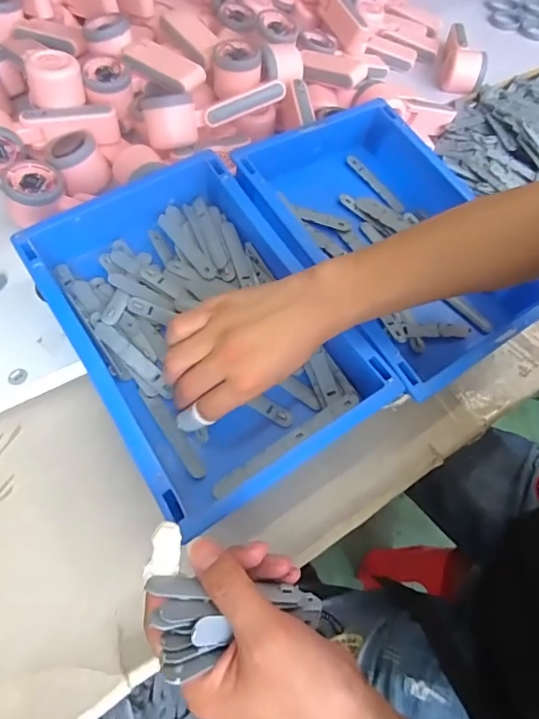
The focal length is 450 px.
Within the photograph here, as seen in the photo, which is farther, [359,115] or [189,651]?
[359,115]

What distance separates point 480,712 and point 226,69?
717 millimetres

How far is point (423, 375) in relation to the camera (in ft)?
1.479

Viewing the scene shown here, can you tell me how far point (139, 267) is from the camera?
441 mm

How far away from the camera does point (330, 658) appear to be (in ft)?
0.859

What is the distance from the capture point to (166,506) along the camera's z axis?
1.077 ft

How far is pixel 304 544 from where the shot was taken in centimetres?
40.3

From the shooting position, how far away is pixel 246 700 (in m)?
0.248

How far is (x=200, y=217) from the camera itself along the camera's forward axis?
46.6 centimetres

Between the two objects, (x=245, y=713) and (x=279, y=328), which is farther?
(x=279, y=328)

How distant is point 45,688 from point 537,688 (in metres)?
0.377

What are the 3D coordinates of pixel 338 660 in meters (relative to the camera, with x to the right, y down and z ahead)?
(0.038, 0.165, 0.265)

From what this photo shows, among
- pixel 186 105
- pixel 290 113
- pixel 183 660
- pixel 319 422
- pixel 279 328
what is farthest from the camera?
pixel 290 113

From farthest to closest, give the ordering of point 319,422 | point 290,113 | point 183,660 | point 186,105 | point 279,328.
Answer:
point 290,113
point 186,105
point 319,422
point 279,328
point 183,660

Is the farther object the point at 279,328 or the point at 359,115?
the point at 359,115

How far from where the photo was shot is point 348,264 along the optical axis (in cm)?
35.5

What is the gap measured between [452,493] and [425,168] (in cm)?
41.3

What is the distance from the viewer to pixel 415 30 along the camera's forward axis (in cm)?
74.9

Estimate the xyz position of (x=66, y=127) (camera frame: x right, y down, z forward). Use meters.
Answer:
(-0.234, -0.269, 0.500)

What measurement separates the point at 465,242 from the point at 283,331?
15.5cm

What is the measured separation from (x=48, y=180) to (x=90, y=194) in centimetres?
4.5

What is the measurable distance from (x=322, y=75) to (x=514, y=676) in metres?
0.672

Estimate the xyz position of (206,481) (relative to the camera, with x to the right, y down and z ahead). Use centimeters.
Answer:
(-5.4, 10.0, 39.0)
